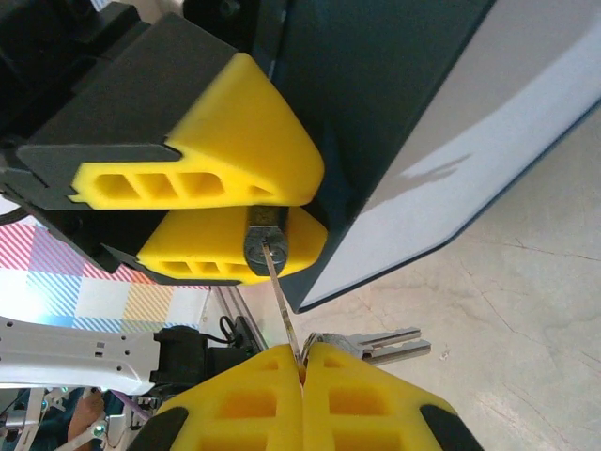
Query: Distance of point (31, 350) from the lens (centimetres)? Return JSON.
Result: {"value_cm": 36.0}
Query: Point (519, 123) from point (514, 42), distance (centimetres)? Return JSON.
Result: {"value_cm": 5.1}
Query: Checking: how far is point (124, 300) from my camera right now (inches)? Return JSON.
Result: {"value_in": 29.5}
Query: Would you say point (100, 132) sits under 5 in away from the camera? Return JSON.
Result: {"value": true}
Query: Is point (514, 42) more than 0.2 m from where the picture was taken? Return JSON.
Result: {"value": false}
